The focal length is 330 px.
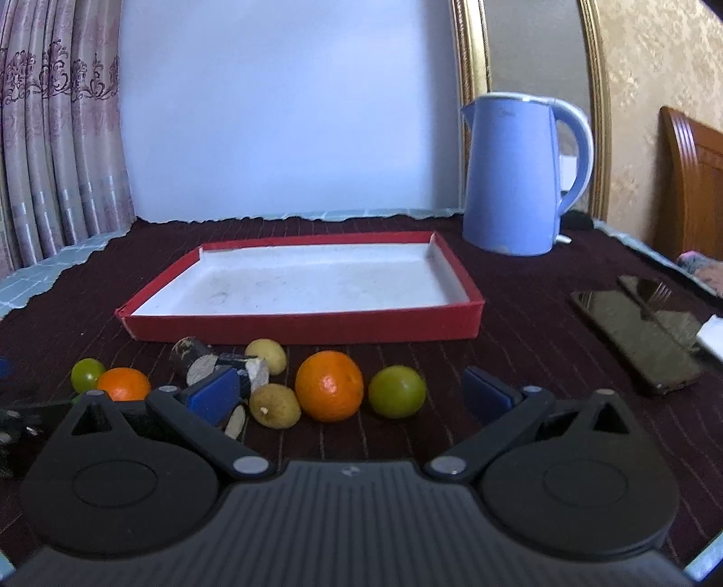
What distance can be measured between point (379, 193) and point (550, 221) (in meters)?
0.586

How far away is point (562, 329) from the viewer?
25.9cm

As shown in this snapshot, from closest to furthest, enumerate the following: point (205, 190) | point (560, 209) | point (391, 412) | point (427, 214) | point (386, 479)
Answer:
point (386, 479)
point (391, 412)
point (560, 209)
point (427, 214)
point (205, 190)

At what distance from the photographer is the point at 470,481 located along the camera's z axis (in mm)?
54

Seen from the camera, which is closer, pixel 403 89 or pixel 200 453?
pixel 200 453

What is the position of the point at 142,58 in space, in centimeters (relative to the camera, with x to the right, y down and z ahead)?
(-78.9, -86.7, 87.7)

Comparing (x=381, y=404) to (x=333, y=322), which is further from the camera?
(x=333, y=322)

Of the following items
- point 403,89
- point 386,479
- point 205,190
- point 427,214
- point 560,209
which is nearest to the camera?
point 386,479

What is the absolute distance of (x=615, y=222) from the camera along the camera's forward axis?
0.717 metres

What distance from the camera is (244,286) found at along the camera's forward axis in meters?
0.385

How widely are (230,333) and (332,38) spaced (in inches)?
35.96

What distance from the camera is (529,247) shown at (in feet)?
1.432

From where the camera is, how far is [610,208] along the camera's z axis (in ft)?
2.300

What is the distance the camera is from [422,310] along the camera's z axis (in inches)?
9.79

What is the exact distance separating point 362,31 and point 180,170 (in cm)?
76.9

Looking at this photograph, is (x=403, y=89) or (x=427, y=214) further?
(x=403, y=89)

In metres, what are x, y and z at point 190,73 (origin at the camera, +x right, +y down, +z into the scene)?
(-0.542, -0.727, 0.885)

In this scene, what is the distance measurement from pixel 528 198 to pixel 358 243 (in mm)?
251

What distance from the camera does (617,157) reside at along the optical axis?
2.113 feet

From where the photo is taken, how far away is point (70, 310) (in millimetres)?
348

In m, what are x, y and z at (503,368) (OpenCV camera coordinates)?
(0.113, 0.060, 0.224)

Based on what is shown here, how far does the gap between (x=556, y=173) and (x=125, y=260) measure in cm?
74.1

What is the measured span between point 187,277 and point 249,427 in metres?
0.271
